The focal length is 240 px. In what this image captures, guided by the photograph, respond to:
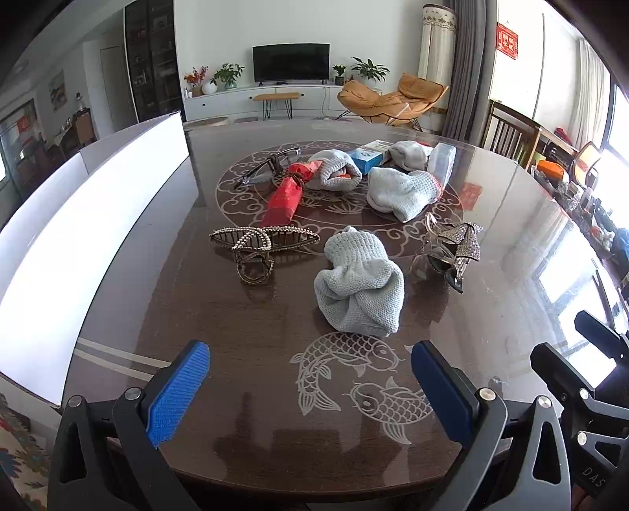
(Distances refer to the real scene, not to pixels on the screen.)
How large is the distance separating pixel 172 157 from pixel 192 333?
35.0cm

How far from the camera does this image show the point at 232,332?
0.17m

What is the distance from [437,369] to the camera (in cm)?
8.3

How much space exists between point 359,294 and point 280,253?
0.333 ft

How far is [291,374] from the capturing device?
0.15 metres

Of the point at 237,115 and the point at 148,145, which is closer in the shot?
the point at 148,145

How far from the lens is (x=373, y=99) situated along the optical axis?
1.69m

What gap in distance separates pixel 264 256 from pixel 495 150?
2.61 m

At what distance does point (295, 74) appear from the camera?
212.2cm

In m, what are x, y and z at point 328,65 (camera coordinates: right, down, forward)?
(0.233, -2.390, 2.013)

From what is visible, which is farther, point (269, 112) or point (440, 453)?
point (269, 112)

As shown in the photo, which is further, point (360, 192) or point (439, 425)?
point (360, 192)

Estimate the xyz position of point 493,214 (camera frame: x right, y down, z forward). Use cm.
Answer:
(29.5, -9.4, 29.4)

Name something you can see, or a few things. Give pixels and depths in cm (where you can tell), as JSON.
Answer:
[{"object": "dark round table", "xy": [491, 275], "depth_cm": 21.2}, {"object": "rhinestone bow clip", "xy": [451, 248], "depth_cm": 17.9}, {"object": "red packet", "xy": [285, 196], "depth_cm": 23.8}, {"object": "clear case", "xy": [442, 160]}, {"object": "balled grey knitted glove", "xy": [360, 282], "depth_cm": 14.6}, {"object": "blue box", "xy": [370, 157], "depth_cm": 32.1}]

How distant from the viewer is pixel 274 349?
6.58 inches

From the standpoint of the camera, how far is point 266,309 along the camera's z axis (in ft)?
0.62

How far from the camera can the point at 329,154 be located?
0.957ft
